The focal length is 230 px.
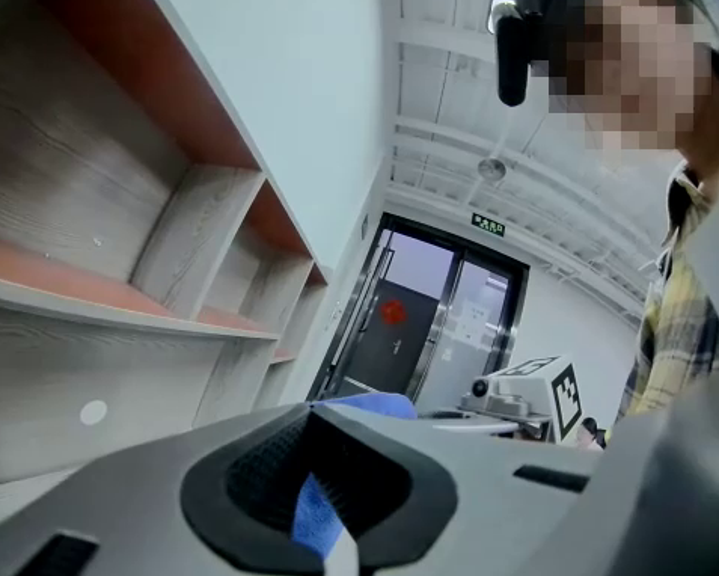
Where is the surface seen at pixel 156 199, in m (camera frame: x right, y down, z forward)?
(-0.269, -0.128, 0.222)

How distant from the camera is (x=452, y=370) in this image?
2536 mm

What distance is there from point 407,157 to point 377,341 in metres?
2.023

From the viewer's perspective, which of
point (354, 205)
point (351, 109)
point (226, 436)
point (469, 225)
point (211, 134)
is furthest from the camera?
point (469, 225)

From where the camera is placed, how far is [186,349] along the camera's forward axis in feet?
1.203

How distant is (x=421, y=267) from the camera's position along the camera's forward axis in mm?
2836

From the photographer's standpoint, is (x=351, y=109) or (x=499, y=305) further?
(x=499, y=305)

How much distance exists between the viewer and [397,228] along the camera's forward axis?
9.525ft

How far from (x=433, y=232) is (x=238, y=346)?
9.224 feet

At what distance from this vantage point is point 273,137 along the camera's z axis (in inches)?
16.63

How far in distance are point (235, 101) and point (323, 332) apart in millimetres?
1893

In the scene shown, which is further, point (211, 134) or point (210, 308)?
point (210, 308)

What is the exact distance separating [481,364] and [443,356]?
48.9cm

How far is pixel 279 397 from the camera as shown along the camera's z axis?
69.9cm

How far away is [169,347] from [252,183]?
0.339m

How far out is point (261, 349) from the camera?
1.614 feet

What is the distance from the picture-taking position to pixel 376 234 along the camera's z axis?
2761 millimetres

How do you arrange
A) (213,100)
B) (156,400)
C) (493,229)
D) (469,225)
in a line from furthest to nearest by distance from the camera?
(469,225)
(493,229)
(156,400)
(213,100)

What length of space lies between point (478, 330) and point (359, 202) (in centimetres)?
213.5

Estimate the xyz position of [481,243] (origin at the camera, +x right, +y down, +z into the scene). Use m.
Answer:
(1.520, -0.550, 2.745)

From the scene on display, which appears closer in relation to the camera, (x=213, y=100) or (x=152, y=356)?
(x=213, y=100)

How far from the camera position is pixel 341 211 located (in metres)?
1.093

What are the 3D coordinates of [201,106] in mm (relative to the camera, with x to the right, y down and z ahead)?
(-143, -183, 154)
